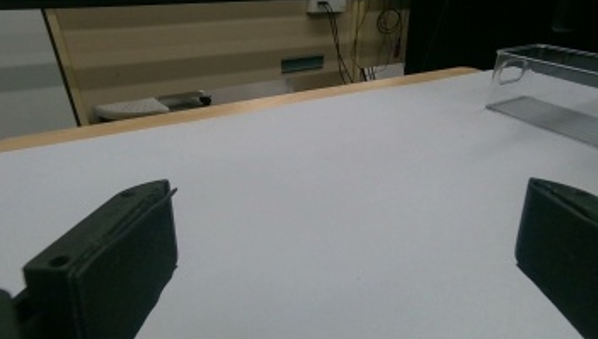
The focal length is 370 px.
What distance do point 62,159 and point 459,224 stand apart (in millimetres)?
353

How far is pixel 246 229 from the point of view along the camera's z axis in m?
0.262

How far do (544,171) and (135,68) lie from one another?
1.355 meters

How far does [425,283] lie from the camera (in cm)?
21.6

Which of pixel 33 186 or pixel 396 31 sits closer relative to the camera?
pixel 33 186

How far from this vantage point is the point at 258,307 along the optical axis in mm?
202

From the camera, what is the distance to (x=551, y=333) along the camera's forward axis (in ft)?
0.612

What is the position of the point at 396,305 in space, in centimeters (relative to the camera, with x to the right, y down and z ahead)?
(5.4, 7.5, 20.2)

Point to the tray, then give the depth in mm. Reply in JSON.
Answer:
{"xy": [592, 96], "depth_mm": 374}

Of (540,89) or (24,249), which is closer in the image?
(24,249)

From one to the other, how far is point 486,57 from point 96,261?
56.29 inches

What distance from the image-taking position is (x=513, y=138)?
0.400m

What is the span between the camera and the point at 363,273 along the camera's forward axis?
22.5 cm

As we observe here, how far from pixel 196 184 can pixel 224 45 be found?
4.152ft

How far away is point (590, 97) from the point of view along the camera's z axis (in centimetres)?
37.5

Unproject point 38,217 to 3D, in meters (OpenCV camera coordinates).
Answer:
(-0.191, 0.035, 0.272)

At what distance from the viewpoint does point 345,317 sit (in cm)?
19.6

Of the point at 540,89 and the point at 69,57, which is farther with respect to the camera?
the point at 69,57
